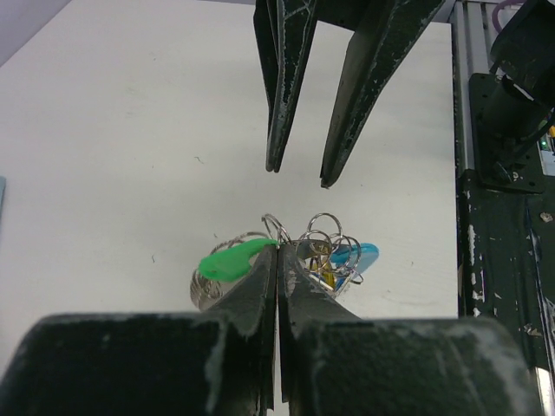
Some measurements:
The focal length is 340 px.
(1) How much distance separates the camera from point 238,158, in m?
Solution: The camera is 0.42 meters from point 238,158.
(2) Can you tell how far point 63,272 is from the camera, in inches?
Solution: Around 14 inches.
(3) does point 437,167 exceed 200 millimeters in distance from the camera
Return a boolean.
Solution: True
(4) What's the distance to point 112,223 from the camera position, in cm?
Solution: That's 38 centimeters.
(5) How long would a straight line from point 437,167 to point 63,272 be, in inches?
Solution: 17 inches
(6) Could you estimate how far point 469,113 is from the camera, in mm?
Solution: Around 440 millimeters.
